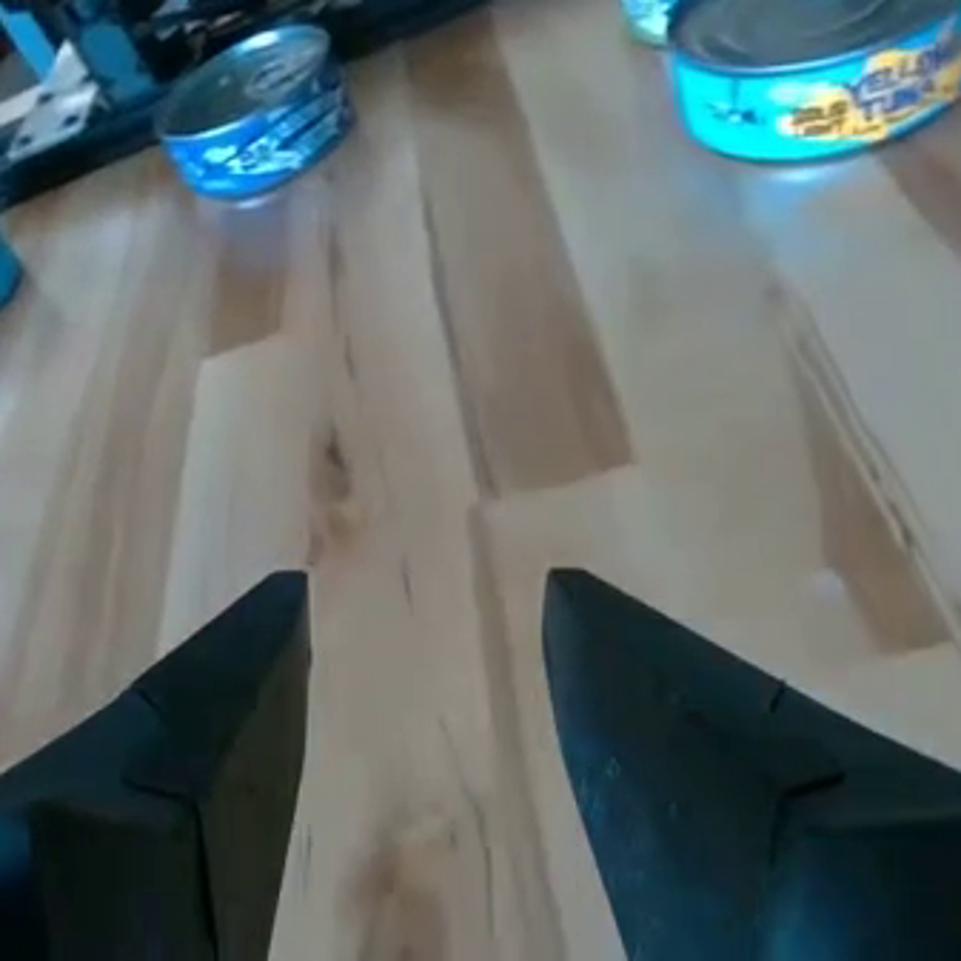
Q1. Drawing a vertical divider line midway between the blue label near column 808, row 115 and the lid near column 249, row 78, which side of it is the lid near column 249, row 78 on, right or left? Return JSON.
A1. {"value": "left"}

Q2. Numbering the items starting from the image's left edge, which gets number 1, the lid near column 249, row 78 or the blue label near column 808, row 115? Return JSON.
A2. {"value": "the lid"}

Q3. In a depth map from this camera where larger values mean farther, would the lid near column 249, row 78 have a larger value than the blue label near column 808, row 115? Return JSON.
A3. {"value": "yes"}

